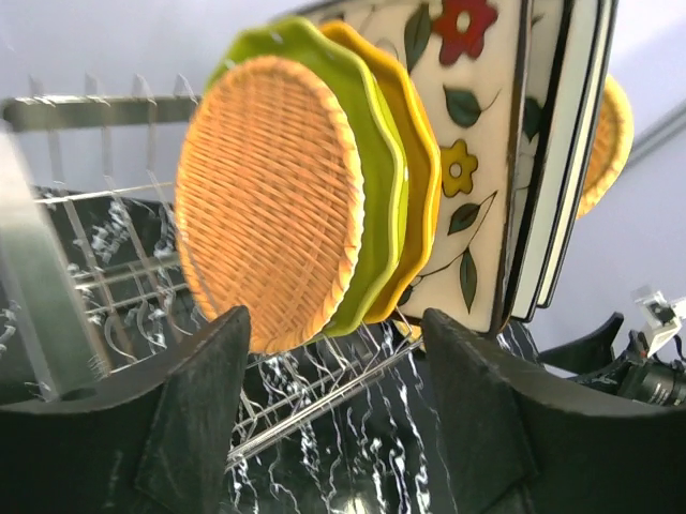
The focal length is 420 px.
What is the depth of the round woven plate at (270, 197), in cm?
24.2
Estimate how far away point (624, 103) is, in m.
0.290
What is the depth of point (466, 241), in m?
0.254
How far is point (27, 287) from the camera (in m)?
0.161
